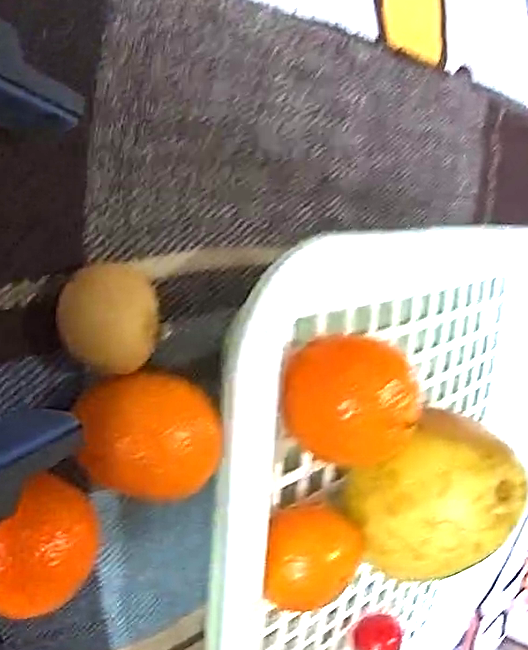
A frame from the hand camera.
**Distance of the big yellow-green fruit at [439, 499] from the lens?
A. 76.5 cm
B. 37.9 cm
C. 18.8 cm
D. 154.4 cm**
C.

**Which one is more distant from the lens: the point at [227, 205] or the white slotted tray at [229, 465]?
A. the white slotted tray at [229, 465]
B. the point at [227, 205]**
B.

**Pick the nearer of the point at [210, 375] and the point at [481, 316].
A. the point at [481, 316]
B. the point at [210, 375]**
B.

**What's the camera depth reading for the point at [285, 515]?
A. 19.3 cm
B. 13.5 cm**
A.

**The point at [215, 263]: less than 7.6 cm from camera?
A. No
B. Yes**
A.

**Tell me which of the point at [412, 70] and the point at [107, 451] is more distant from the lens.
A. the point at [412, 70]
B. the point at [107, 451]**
A.

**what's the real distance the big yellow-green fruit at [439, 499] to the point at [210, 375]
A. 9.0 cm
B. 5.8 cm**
A.

